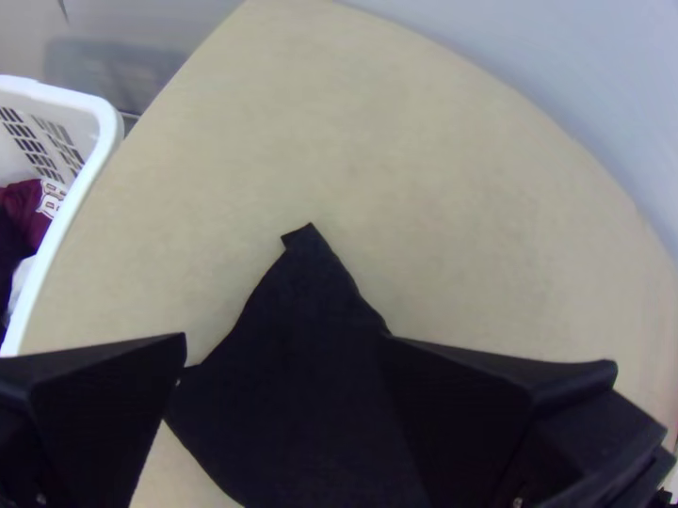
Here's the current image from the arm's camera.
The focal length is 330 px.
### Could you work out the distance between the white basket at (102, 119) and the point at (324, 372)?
25.5 cm

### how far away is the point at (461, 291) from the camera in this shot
21.7 cm

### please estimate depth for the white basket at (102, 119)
19.5 cm

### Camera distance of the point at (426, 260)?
21.6 cm

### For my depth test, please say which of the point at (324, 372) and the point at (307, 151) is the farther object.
the point at (307, 151)

